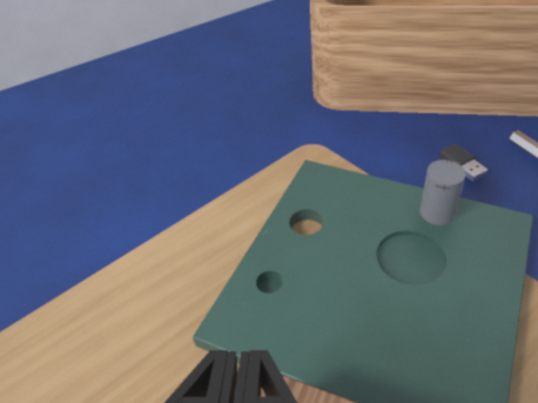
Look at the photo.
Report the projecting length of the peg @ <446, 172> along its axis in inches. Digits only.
1.2
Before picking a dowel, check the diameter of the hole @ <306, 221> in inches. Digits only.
0.8
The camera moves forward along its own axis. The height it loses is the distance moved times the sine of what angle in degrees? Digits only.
45
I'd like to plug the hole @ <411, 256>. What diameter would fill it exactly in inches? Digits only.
1.4
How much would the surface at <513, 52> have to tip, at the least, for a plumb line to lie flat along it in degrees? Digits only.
0
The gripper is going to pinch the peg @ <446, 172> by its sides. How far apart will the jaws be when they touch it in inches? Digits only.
0.8
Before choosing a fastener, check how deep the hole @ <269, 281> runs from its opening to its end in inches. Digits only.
0.3
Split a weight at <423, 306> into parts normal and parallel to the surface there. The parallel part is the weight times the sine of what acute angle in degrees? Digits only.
0
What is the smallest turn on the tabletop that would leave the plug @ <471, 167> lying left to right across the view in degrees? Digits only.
61
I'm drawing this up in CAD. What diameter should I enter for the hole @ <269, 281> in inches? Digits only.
0.6
